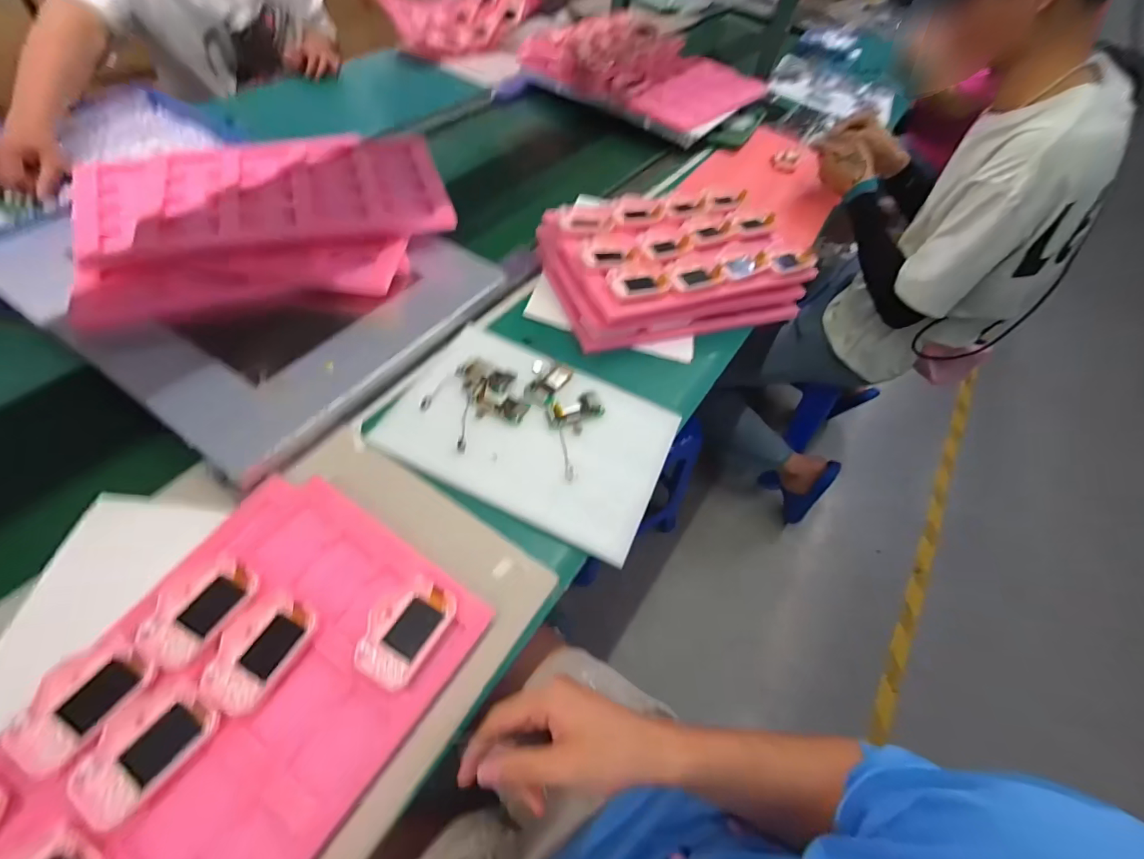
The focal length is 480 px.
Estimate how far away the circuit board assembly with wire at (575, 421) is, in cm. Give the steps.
Edges: (592, 391), (568, 481)
Real span ≈ 11.1 cm
Span in pixels = sqrt((592 - 568)^2 + (481 - 391)^2) = 93 px
Distance from the camera = focal length * real span / span in pixels = 480 * 11.1 / 93 = 57.3 cm
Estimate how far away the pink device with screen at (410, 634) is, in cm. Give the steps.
Edges: (434, 583), (370, 680)
Real span ≈ 9.9 cm
Span in pixels = sqrt((434 - 370)^2 + (680 - 583)^2) = 116 px
Distance from the camera = focal length * real span / span in pixels = 480 * 9.9 / 116 = 41.0 cm
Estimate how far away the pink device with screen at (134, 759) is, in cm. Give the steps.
Edges: (77, 813), (195, 695)
Real span ≈ 11.9 cm
Span in pixels = sqrt((195 - 77)^2 + (813 - 695)^2) = 167 px
Distance from the camera = focal length * real span / span in pixels = 480 * 11.9 / 167 = 34.2 cm
